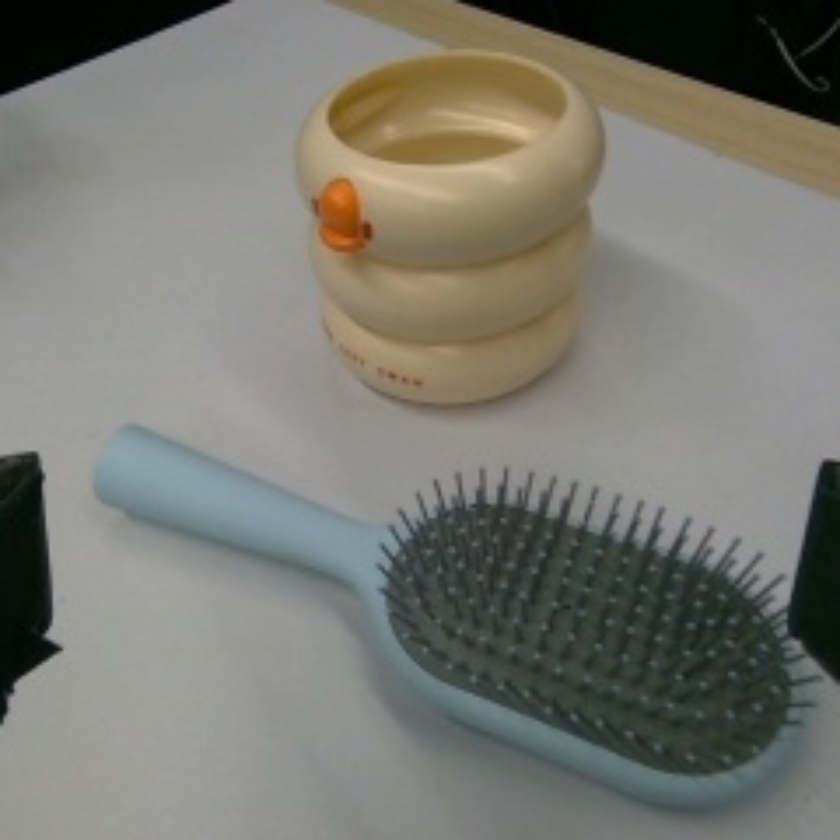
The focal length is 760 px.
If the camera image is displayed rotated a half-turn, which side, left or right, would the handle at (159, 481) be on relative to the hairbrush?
Right.

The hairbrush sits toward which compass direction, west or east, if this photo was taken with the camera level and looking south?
West.

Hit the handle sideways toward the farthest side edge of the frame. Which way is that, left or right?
Right.

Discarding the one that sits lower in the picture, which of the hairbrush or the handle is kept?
The handle.

